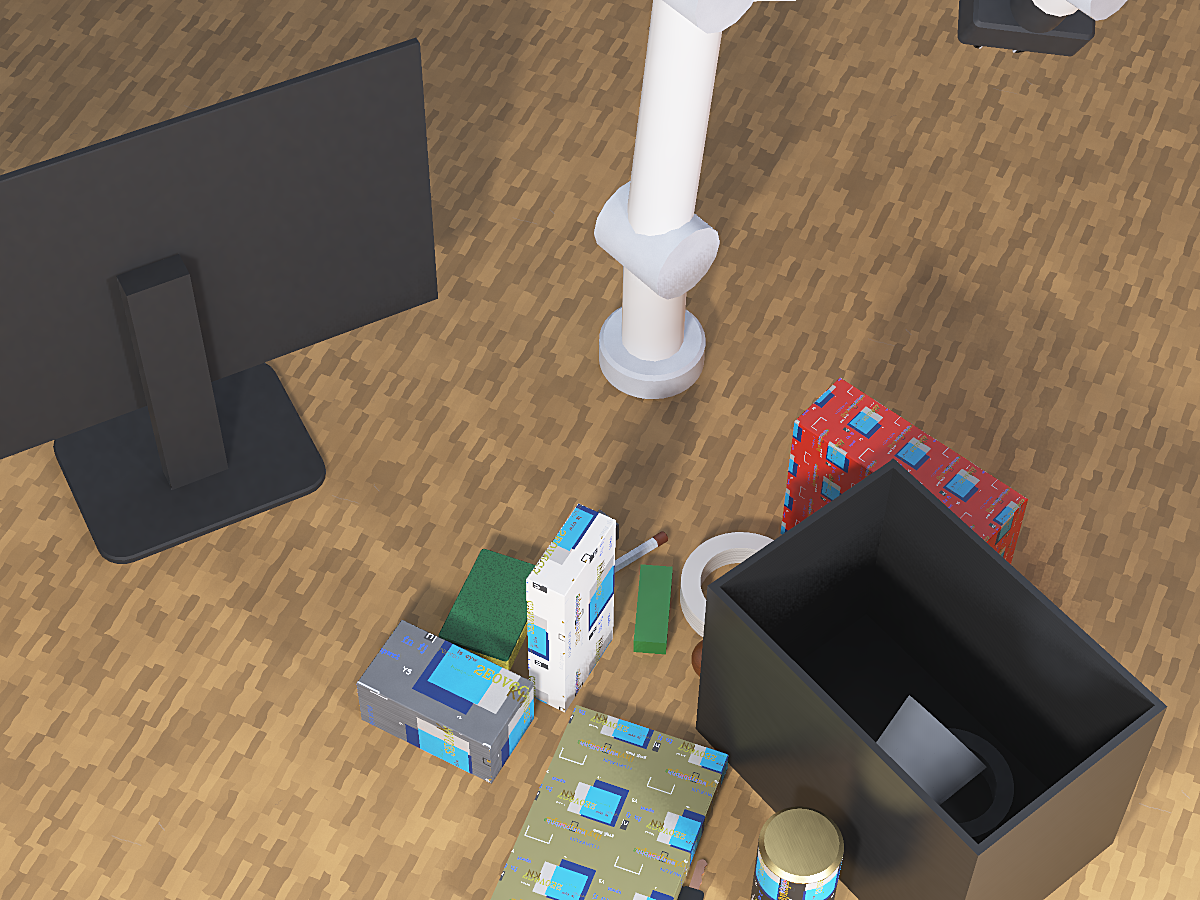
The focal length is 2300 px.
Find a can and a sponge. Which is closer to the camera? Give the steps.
Can: pixel (798, 856), depth ≈ 176.5 cm
Sponge: pixel (491, 609), depth ≈ 201.3 cm
Compare the depths: 176.5 < 201.3
Closer: can
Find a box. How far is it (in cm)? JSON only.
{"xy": [571, 606], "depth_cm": 186.7}
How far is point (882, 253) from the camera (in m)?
2.307
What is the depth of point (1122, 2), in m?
2.076
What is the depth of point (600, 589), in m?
1.926
